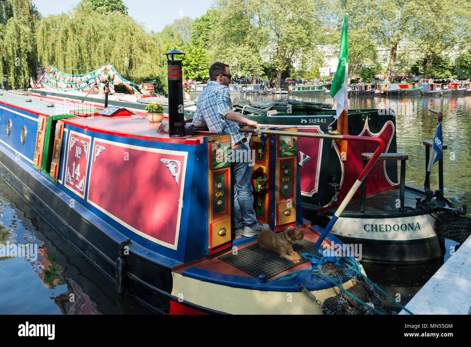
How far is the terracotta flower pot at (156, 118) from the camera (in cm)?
584.4
